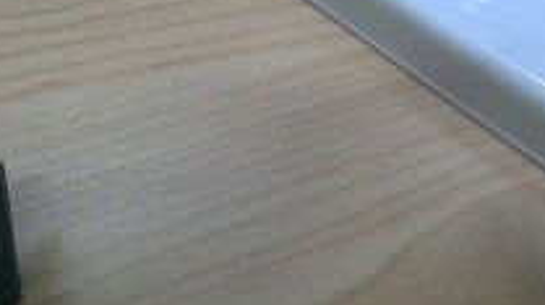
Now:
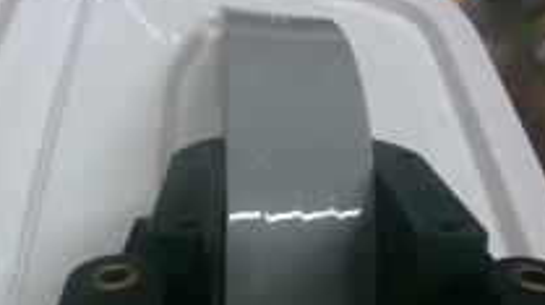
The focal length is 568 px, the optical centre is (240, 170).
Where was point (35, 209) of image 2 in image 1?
out of view
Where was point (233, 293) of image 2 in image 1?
out of view
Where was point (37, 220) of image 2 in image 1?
out of view
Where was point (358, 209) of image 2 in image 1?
out of view
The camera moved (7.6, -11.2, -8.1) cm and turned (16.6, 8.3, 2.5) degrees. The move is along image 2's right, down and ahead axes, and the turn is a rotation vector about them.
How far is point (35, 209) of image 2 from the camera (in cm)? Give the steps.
Match in image 1: out of view, so can't triangulate
Depth: about 13.3 cm
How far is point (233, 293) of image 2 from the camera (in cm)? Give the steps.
Match in image 1: out of view, so can't triangulate
Depth: about 8.9 cm
